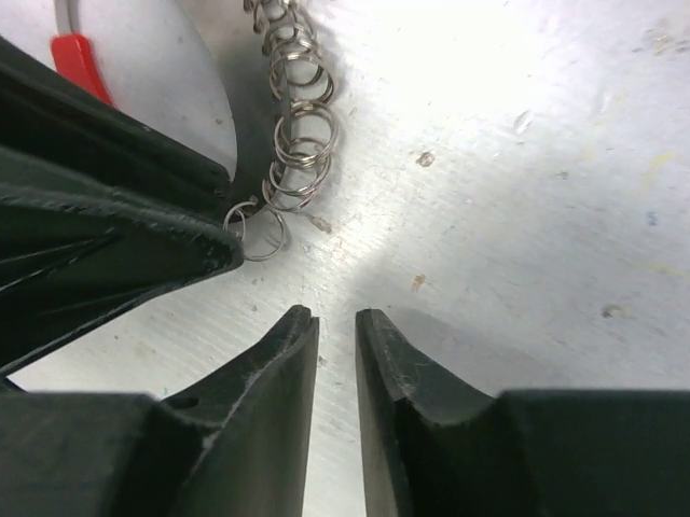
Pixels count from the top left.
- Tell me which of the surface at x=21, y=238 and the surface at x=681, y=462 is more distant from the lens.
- the surface at x=21, y=238
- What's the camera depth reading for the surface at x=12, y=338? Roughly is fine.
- approx. 12 cm
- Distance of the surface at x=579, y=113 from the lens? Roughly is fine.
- approx. 14 cm
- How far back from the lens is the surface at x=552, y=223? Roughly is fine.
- approx. 15 cm
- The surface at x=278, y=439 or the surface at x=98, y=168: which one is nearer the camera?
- the surface at x=278, y=439
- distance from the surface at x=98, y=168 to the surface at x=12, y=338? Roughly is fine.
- approx. 5 cm
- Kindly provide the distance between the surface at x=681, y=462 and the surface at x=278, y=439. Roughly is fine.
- approx. 7 cm
